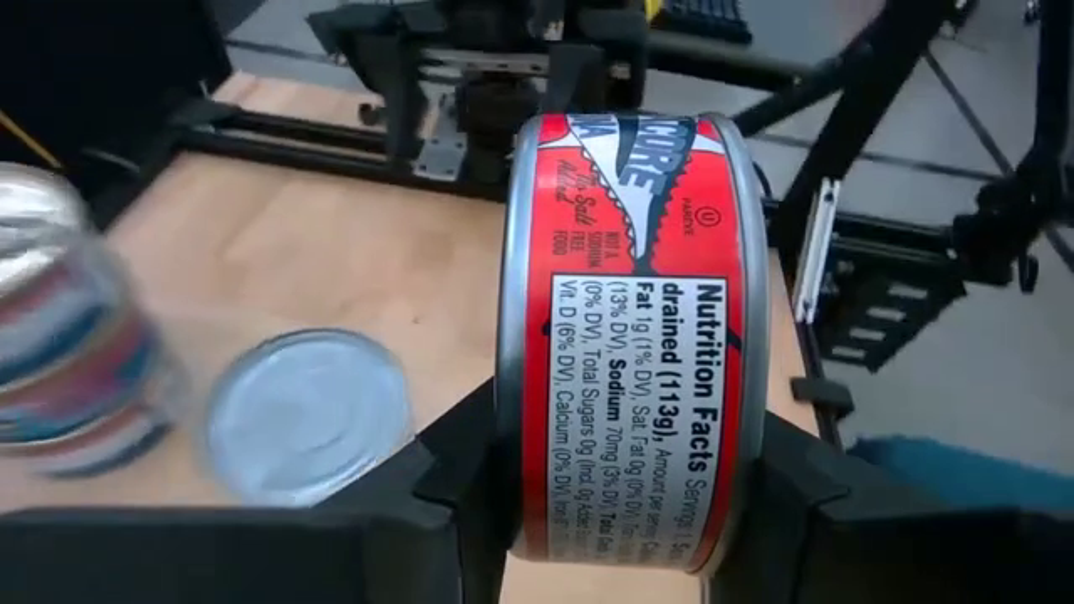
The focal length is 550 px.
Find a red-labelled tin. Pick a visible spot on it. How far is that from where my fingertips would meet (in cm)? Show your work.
Where the fingertips would meet: pixel (591, 404), depth ≈ 11.0 cm
Red-labelled tin: pixel (631, 354), depth ≈ 7.3 cm
Ahead = object depth - fingertip depth = 7.3 - 11.0 = -3.7 cm
Right of the fingertips ≈ 0.2 cm
Down from the fingertips ≈ -1.3 cm
Straight-line distance = √(ahead² + right² + down²) = √((-3.7)² + 0.2² + (-1.3)²) = 3.9 cm
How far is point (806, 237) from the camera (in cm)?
62.4
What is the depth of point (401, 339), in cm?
52.9
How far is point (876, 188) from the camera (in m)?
2.37
